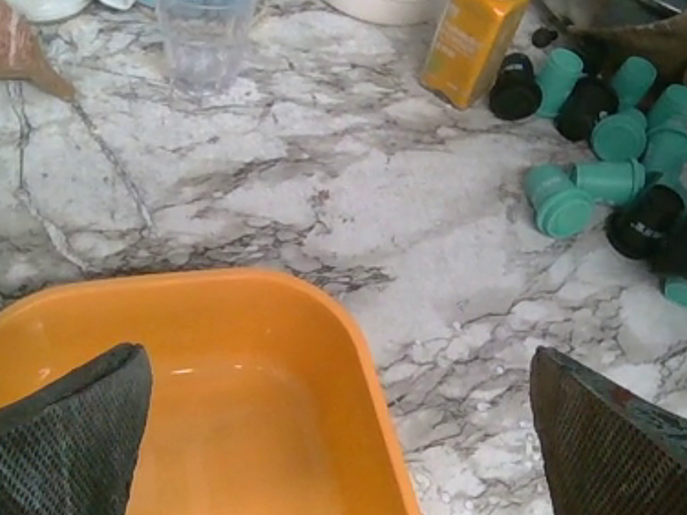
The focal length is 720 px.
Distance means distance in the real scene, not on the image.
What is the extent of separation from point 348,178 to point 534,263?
12.7 centimetres

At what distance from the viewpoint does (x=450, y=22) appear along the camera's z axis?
475 mm

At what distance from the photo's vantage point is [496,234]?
0.449 meters

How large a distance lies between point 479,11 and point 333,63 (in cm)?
11.3

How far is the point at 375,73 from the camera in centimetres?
52.1

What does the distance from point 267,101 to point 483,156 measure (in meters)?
0.151

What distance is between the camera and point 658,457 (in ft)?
0.286

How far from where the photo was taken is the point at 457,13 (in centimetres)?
46.7

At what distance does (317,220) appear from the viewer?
1.400 ft

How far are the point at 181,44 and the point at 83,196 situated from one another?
0.386 feet

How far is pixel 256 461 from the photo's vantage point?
1.078 ft

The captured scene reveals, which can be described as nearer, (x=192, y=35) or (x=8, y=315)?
(x=8, y=315)

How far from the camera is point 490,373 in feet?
1.270

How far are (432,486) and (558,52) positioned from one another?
325mm

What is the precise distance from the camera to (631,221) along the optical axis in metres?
0.447

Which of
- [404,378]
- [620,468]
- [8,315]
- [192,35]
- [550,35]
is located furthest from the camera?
[550,35]

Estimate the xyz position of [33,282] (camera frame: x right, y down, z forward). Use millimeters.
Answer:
(-158, 13, 364)

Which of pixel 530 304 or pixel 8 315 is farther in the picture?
pixel 530 304

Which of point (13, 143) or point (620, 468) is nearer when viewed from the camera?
point (620, 468)

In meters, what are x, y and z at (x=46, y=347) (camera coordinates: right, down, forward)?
(-0.125, 0.038, 0.300)

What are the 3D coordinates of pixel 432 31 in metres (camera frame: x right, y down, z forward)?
(0.070, -0.177, 0.565)

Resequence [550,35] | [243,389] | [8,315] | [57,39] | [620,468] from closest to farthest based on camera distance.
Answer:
[620,468] → [8,315] → [243,389] → [57,39] → [550,35]

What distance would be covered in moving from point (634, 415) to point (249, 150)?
0.372 meters
